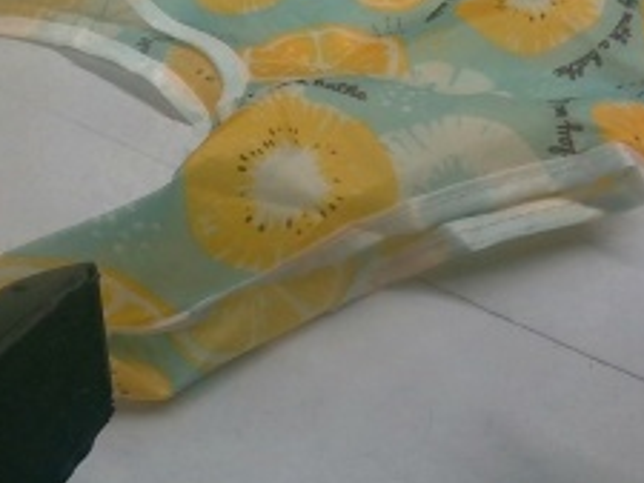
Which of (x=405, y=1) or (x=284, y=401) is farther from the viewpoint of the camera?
(x=405, y=1)

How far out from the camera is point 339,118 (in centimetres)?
14.2

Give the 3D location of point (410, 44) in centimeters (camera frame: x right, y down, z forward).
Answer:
(2.8, -6.3, 19.6)

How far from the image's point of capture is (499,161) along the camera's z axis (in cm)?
14.5

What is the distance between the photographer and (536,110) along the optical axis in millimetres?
151

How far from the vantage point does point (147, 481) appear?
0.452ft

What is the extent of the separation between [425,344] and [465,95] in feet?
0.20

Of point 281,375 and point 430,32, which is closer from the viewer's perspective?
point 281,375

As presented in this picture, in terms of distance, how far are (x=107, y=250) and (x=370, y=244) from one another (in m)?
0.06

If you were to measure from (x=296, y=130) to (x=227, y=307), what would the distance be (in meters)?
0.04

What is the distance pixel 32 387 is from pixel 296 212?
2.76 inches

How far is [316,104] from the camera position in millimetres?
144

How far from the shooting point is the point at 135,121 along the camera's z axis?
200mm

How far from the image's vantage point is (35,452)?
7.3 centimetres

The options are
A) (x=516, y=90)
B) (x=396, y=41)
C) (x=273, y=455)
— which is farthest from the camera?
(x=396, y=41)

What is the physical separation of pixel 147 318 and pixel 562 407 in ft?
0.30

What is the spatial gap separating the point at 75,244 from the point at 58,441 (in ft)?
0.18

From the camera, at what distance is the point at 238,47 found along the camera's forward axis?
20.5cm

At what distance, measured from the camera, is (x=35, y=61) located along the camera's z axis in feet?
0.74

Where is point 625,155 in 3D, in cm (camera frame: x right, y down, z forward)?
(7.3, -2.1, 14.5)

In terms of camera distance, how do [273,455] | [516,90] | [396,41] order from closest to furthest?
[273,455] < [516,90] < [396,41]

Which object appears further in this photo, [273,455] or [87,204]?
[87,204]

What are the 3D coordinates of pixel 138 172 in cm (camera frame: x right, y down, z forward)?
(-5.4, -2.1, 18.9)
